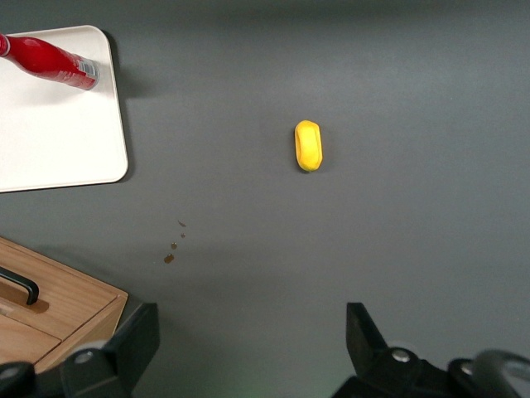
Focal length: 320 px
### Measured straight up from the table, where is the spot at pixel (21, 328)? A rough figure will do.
The spot at pixel (21, 328) is 7 in above the table.

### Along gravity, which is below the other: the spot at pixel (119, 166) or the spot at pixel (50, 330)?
The one that's lower is the spot at pixel (119, 166).

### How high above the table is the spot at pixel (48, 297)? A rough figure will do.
Relative to the table, the height of the spot at pixel (48, 297) is 4 in.

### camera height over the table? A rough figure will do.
The camera is 22 in above the table.

